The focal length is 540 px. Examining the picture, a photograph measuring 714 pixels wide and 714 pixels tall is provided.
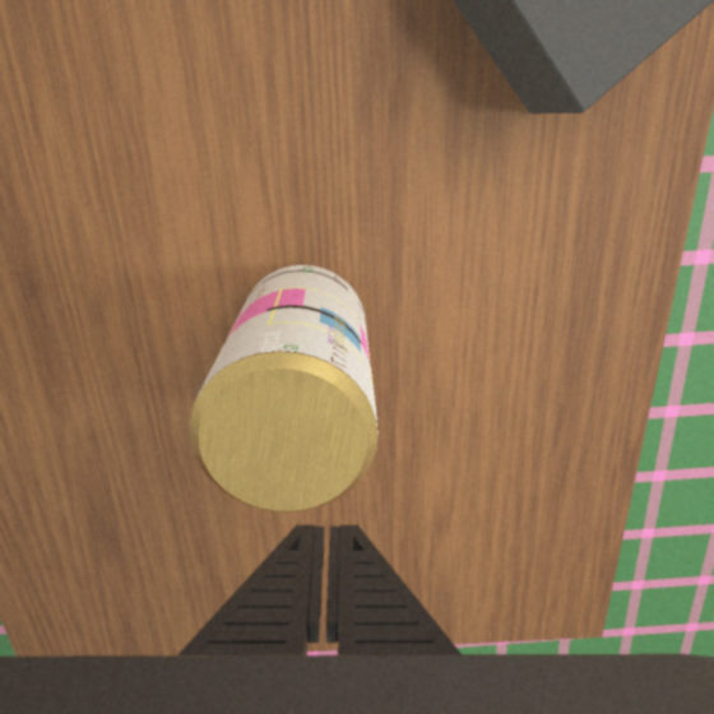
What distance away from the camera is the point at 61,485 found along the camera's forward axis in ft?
1.108

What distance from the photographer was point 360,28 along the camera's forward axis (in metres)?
0.242

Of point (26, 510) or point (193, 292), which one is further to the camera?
point (26, 510)

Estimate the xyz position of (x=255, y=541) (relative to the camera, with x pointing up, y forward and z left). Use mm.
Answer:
(-123, 360, 68)

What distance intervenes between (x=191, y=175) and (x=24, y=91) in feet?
0.265

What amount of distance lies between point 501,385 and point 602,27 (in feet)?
0.605

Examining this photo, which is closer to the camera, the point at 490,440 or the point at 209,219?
the point at 209,219

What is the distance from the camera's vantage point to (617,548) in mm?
372

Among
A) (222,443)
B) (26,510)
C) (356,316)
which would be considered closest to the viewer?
(222,443)

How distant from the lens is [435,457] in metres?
0.337

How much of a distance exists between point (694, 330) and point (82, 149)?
13.37 inches

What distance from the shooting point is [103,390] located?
12.28 inches

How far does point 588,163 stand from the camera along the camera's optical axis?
0.879 feet

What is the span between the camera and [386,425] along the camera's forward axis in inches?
12.85

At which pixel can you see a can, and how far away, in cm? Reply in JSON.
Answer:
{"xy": [290, 395], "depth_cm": 17.9}

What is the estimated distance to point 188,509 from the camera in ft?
1.142

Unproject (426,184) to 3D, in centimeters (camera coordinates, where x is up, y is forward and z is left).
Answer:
(8.6, 27.0, -3.5)

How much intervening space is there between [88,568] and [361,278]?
0.273 metres
